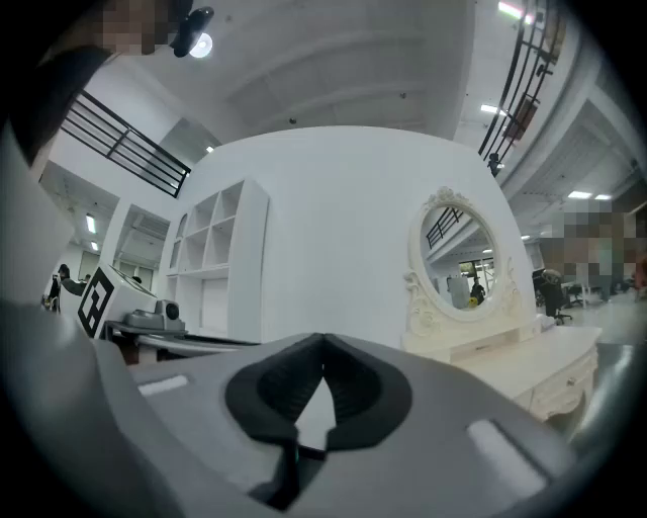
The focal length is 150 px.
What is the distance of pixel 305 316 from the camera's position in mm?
813

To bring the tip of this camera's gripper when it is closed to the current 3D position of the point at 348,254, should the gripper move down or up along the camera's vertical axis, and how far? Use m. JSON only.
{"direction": "up", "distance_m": 0.078}

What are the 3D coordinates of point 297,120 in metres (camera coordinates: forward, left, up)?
(3.760, 0.835, 4.307)

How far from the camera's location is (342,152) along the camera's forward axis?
1.059m

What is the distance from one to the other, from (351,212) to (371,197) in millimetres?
161

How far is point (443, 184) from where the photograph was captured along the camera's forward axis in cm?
75.9

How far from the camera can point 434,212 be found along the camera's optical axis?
2.522 ft

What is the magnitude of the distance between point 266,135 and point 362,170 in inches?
58.34

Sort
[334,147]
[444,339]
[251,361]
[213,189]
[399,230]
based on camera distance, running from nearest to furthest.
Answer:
[251,361]
[444,339]
[399,230]
[334,147]
[213,189]

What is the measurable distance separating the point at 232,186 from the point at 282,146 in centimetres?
77.2

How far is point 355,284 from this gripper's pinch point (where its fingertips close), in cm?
69.8

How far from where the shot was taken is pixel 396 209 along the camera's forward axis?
81.3 cm

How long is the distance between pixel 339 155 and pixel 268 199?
662 mm

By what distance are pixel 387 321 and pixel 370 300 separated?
131mm

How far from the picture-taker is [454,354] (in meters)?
0.451

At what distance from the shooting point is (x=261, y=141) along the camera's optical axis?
151.6cm

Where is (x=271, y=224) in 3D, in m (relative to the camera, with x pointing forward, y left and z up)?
(1.059, 0.386, 0.253)

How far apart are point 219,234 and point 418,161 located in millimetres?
1484

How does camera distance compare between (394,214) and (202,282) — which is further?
(202,282)

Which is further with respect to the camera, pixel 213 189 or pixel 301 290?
pixel 213 189

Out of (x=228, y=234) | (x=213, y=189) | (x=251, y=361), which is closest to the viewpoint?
(x=251, y=361)

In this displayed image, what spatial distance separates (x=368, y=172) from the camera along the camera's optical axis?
936mm

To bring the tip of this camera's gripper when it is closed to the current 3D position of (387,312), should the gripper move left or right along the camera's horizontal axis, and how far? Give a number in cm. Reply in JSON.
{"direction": "right", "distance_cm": 31.8}

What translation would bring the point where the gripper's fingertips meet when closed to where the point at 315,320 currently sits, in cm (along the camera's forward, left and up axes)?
(68.3, 3.9, -27.8)

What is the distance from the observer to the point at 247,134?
402.7 cm

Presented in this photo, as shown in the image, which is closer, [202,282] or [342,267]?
[342,267]

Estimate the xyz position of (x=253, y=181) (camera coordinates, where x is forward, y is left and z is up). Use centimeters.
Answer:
(96.6, 51.0, 55.4)
